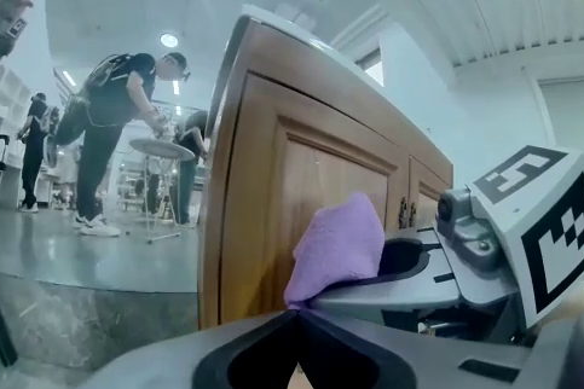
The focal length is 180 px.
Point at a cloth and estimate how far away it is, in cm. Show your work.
Position in the image: (333, 253)
Edges: (314, 215), (340, 281)
Span in the image = √((340 - 314)² + (281 - 215)²) = 71 px
Real span ≈ 5.3 cm
Distance = focal length · real span / span in the image = 180 · 5.3 / 71 = 13.4 cm
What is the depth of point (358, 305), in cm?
10.3
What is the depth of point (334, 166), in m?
0.201
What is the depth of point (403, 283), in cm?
9.9
